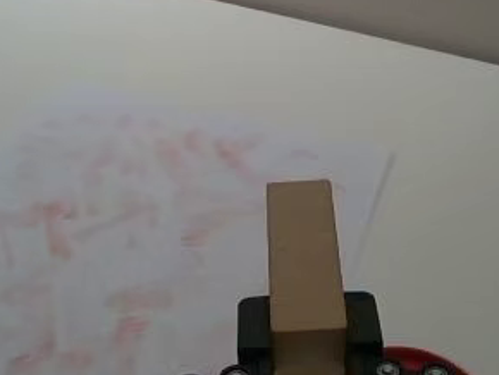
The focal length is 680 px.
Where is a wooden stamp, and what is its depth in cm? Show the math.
Location: (303, 253)
Edge pixels: (268, 284), (342, 280)
Apparent span = sqrt((342 - 268)^2 + (284 - 280)^2) = 74 px
Physical span ≈ 1.8 cm
Distance = focal length * physical span / apparent span = 680 * 1.8 / 74 = 16.5 cm
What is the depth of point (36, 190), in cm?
34.0
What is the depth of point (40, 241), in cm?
31.0
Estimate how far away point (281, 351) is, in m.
0.160
